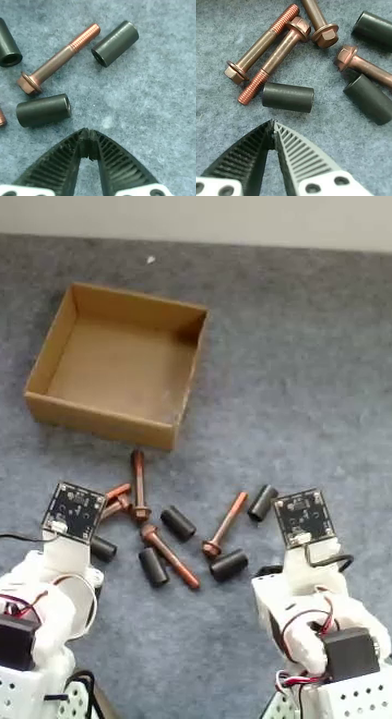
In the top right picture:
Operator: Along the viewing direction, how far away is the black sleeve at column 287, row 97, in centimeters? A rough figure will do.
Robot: about 12 centimeters
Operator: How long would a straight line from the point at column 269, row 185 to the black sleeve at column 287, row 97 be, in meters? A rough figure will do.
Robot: about 0.06 meters
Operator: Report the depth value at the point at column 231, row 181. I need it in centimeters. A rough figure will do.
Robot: about 7 centimeters
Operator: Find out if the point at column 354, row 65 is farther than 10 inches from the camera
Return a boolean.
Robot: false
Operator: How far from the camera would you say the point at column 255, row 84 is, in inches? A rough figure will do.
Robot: about 5 inches
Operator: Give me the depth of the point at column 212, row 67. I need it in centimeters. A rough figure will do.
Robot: about 14 centimeters
